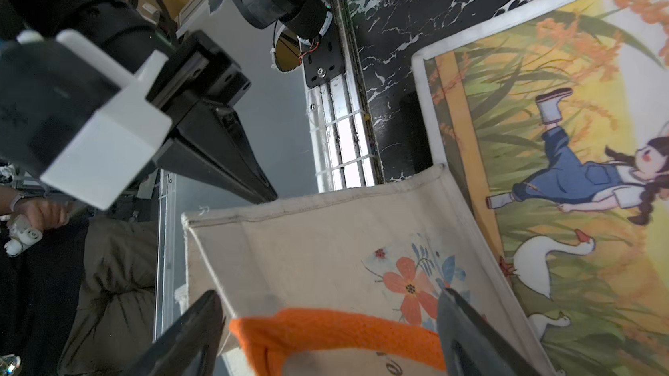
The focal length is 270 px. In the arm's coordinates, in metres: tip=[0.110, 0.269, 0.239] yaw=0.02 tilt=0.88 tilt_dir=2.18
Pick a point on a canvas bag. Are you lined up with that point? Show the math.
Canvas bag: at (307, 252)
Going straight down, the gripper lands at: (429, 259)
Gap right in the picture ≈ -0.048 m
Gap up in the picture ≈ 0.009 m
Picture right, in the arm's axes = (cos(yaw), sin(yaw)) = (cos(0.02), sin(0.02)) = (1.000, 0.020)
Picture up, in the arm's axes = (-sin(yaw), cos(yaw)) = (-0.020, 1.000)
Move = gap right · picture right + gap up · picture up = -0.048 · (1.000, 0.020) + 0.009 · (-0.020, 1.000) = (-0.048, 0.008) m
New position = tip + move = (0.110, 0.269) + (-0.048, 0.008) = (0.062, 0.277) m
Length of the move = √((-0.048)² + 0.008²) = 0.049 m
Lined up (within 0.02 m)? 0.049 ≥ 0.02, so no
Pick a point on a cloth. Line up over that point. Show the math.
Cloth: at (302, 329)
Going straight down, the gripper lands at: (429, 259)
Gap right in the picture ≈ -0.027 m
Gap up in the picture ≈ -0.018 m
Picture right, in the arm's axes = (cos(yaw), sin(yaw)) = (cos(0.02), sin(0.02)) = (1.000, 0.020)
Picture up, in the arm's axes = (-sin(yaw), cos(yaw)) = (-0.020, 1.000)
Move = gap right · picture right + gap up · picture up = -0.027 · (1.000, 0.020) + (-0.018) · (-0.020, 1.000) = (-0.027, -0.019) m
New position = tip + move = (0.110, 0.269) + (-0.027, -0.019) = (0.083, 0.250) m
Length of the move = √((-0.027)² + (-0.019)²) = 0.033 m
Lined up before the move (within 0.02 m)? 0.033 ≥ 0.02, so no
